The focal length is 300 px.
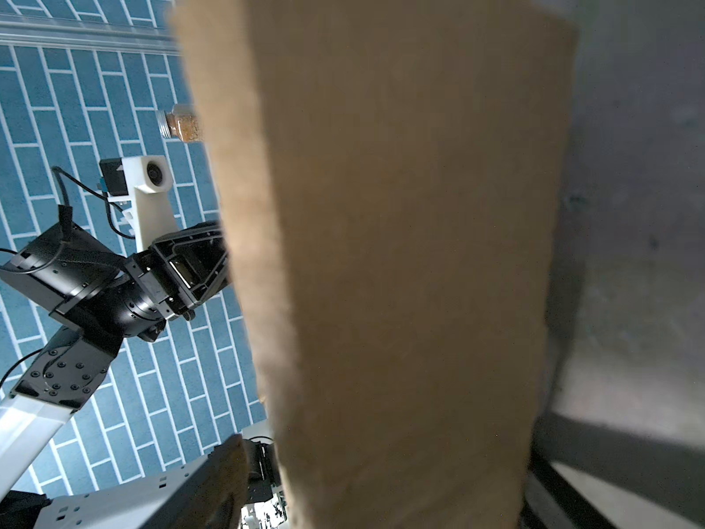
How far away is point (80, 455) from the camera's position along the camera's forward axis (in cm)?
63.7

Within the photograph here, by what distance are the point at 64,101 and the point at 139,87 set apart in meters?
0.13

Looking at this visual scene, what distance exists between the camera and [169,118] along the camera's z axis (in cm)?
55.2

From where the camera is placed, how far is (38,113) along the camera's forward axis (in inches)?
24.49

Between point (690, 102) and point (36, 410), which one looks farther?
point (36, 410)

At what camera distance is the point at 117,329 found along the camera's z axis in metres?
0.33

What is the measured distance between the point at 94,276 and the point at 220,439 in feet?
2.00

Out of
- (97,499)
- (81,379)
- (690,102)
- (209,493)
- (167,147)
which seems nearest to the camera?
(690,102)

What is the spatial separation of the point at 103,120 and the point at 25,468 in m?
0.62

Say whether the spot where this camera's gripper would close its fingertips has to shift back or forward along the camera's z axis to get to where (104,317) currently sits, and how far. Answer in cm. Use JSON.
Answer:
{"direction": "forward", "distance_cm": 23.6}

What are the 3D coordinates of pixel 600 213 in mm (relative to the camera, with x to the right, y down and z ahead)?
(51, -10, 59)

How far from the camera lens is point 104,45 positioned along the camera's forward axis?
64.9 centimetres

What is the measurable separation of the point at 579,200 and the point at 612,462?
58mm

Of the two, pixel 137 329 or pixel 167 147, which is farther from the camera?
pixel 167 147

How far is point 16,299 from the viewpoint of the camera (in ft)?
1.98

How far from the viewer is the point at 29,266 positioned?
286mm

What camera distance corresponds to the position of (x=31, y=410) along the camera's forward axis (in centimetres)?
30.4

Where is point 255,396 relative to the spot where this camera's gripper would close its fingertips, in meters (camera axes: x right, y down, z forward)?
(-0.257, 0.272, 0.696)

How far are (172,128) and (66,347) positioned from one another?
39.1cm

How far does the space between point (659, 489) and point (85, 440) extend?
0.91 meters

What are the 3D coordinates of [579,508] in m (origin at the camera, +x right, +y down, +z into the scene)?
(0.049, 0.049, 0.059)

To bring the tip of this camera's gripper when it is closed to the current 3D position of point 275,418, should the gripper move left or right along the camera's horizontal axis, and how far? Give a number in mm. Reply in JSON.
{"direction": "left", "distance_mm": 19}

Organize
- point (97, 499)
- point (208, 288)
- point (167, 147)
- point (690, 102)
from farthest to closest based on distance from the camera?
point (167, 147) > point (97, 499) > point (208, 288) > point (690, 102)

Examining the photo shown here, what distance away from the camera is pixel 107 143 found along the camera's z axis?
665mm

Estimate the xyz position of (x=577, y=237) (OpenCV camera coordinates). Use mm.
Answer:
(50, -6, 64)

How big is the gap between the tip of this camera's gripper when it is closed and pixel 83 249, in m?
0.34

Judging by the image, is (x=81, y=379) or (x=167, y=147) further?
(x=167, y=147)
